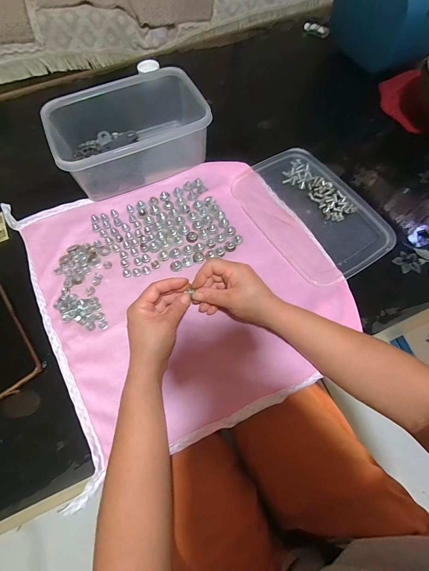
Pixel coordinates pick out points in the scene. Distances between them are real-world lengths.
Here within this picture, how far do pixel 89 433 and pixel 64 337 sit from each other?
13.0 cm

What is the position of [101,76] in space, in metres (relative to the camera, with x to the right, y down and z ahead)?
(-0.247, -0.457, 0.635)

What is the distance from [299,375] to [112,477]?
23.6 centimetres

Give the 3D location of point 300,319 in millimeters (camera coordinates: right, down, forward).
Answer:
(103, 41, 348)

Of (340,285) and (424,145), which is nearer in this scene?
(340,285)

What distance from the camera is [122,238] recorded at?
454 millimetres

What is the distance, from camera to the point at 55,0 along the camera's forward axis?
84.3 cm

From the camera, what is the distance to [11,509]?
12.43 inches

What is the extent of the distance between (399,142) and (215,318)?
0.512 metres

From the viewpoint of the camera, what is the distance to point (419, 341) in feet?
2.701

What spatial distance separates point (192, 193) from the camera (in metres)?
0.487

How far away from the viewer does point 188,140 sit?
0.481 m

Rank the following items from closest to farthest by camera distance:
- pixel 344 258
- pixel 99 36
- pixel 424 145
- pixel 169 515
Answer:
pixel 169 515 < pixel 344 258 < pixel 424 145 < pixel 99 36

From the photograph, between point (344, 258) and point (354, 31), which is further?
point (354, 31)

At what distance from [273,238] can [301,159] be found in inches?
6.57

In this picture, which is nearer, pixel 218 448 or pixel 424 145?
pixel 218 448

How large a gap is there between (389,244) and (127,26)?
104.3 cm

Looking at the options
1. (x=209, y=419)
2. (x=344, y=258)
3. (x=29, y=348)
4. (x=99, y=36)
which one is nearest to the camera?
(x=209, y=419)

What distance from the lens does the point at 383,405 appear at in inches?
12.80

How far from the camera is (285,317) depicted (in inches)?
13.74

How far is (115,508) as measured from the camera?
273 millimetres

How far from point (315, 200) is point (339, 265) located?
11.9 cm

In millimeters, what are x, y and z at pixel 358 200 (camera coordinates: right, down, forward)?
(234, -138, 471)
